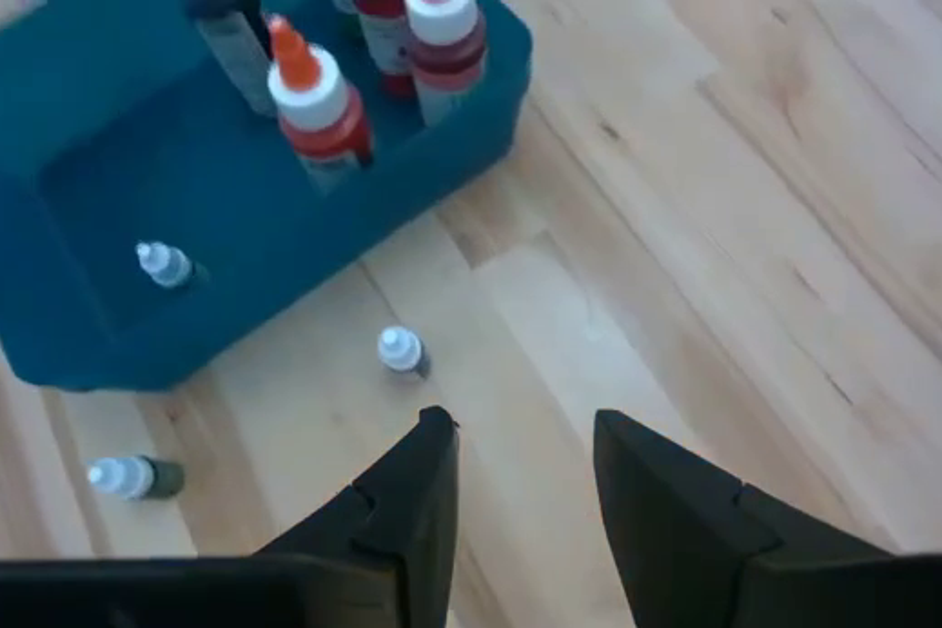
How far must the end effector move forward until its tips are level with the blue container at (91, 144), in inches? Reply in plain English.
The approach depth from the fingertips to the blue container at (91, 144) is about 10.2 in.
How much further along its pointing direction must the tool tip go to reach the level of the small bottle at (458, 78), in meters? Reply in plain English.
Only counting the approach direction, the small bottle at (458, 78) is forward of the fingertip plane by 0.175 m.
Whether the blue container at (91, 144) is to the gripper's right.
No
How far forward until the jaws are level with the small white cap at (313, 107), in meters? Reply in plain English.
In the pointing direction, the distance still to close between the jaws and the small white cap at (313, 107) is 0.137 m.
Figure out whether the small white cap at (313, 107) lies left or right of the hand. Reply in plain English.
The side of the gripper that the small white cap at (313, 107) is on is the left.
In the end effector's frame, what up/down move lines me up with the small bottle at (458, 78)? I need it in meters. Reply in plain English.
The gripper's vertical error to the small bottle at (458, 78), expressed in its own frame, is 0.068 m up.
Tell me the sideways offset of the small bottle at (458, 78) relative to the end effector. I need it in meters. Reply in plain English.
To be in line with the small bottle at (458, 78), the fingertips should slide 0.016 m left.
